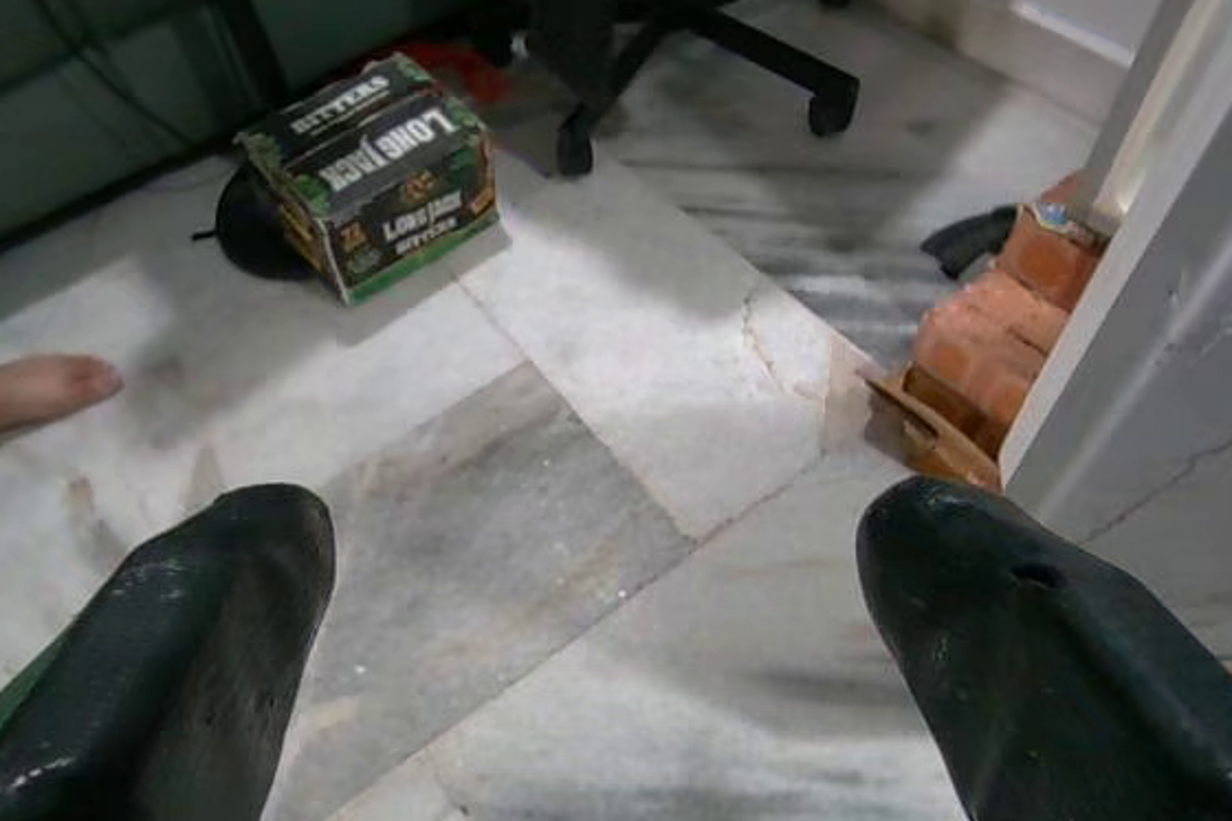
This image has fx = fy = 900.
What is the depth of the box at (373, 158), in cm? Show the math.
True span ~ 22.9 cm
Edges: (336, 85), (428, 263)
Span in the image = sqrt((428 - 336)**2 + (263 - 85)**2) = 200 px
Distance = focal length * true span / span in the image = 900 * 22.9 / 200 = 103.0 cm
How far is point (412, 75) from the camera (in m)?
1.06
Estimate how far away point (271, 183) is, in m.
1.02
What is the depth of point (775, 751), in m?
0.74
